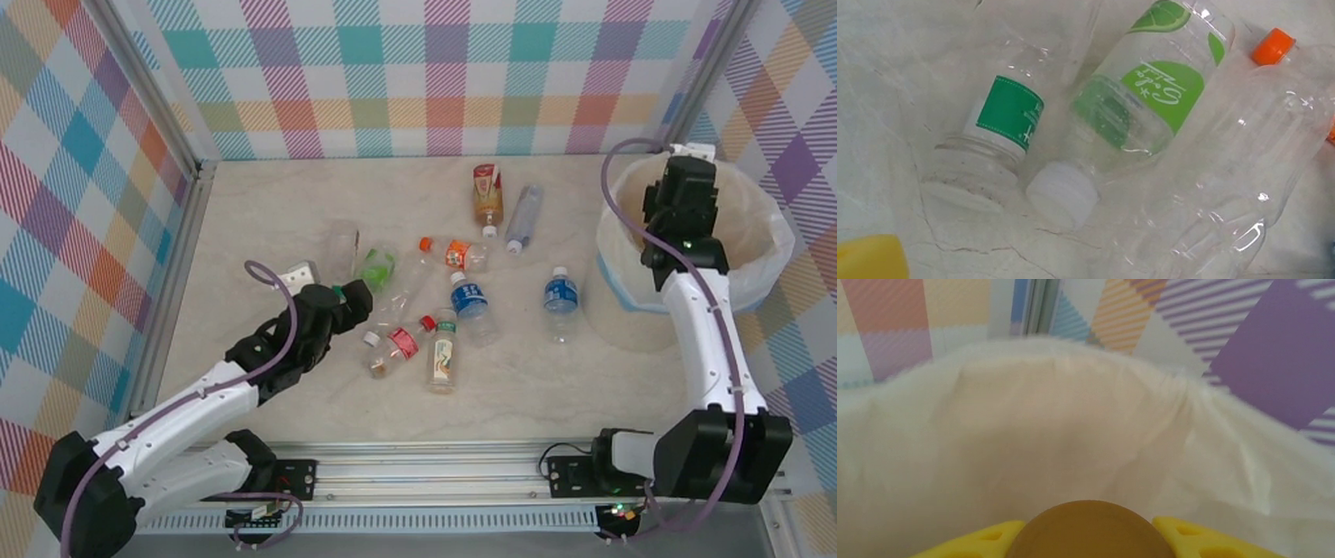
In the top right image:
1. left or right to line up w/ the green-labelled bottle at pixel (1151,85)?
right
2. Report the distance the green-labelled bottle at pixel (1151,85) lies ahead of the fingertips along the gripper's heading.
14.0cm
